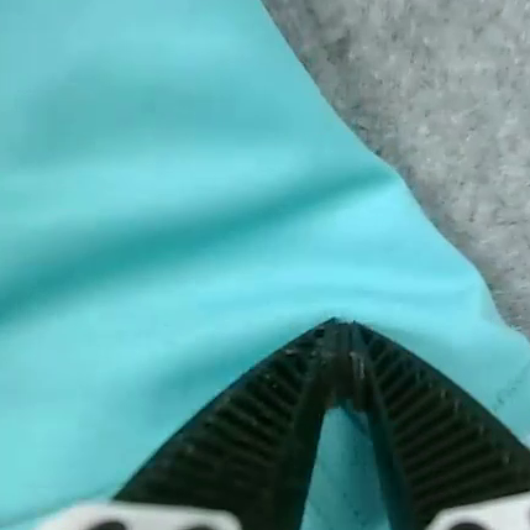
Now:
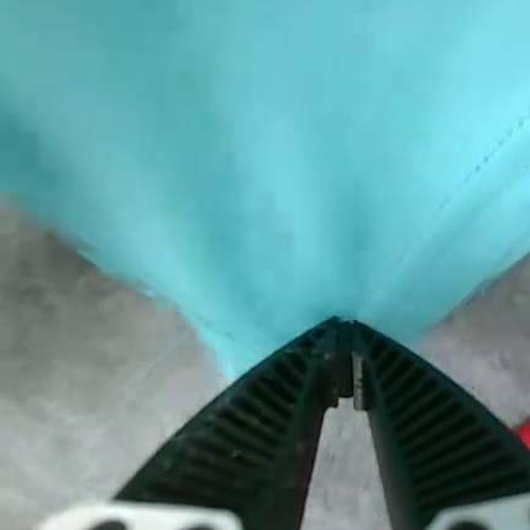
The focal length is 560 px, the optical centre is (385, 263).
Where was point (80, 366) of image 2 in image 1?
out of view
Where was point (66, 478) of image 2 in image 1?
out of view
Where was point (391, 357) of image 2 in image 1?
on the gripper
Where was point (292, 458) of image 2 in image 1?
on the gripper
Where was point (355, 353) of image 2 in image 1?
on the gripper
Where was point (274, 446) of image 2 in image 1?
on the gripper
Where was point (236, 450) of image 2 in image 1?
on the gripper
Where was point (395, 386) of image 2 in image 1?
on the gripper
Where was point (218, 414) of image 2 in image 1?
on the gripper
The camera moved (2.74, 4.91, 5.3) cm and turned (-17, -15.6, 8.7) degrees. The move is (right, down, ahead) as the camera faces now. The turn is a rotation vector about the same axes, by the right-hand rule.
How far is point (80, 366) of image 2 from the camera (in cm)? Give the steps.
Same point in image 1: out of view, so can't triangulate
Depth by eye ~ 17.0 cm
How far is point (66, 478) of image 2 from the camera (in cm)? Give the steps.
Same point in image 1: out of view, so can't triangulate
Depth by eye ~ 19.8 cm
